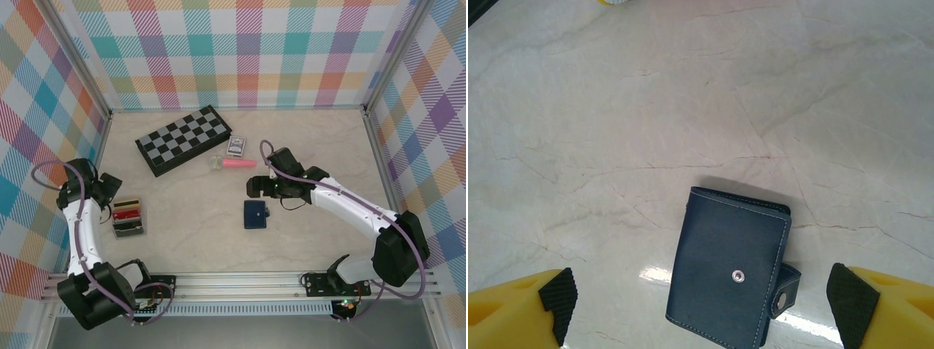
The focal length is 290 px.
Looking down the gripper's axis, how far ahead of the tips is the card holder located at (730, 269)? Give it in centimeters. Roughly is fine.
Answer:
8
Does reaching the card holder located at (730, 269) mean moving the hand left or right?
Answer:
right
